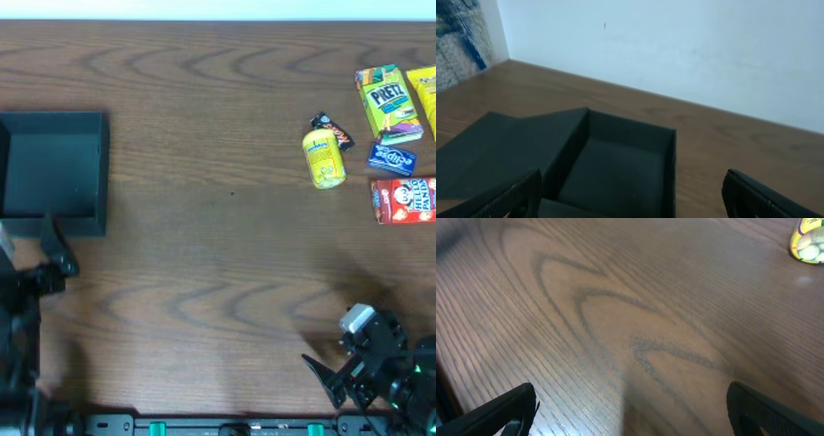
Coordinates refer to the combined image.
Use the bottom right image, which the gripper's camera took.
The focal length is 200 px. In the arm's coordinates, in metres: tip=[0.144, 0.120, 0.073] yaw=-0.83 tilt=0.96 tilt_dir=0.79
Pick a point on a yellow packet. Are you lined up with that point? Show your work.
Yellow packet: at (809, 243)
Where the gripper would land if it went straight down: (635, 417)
Offset right in the image ~ 0.202 m
Offset up in the image ~ 0.179 m
Image right, in the arm's axes = (cos(yaw), sin(yaw)) = (cos(-0.83), sin(-0.83)) = (0.675, -0.738)
Image up, in the arm's axes = (-sin(yaw), cos(yaw)) = (0.738, 0.675)
Move = offset right * image right + offset up * image up = 0.202 * (0.675, -0.738) + 0.179 * (0.738, 0.675) = (0.268, -0.028) m
Goal = tip + move = (0.144, 0.120) + (0.268, -0.028) = (0.412, 0.092) m
Length of the move = sqrt(0.268**2 + (-0.028)**2) = 0.269 m
Lined up (within 0.02 m)? 0.269 >= 0.02, so no
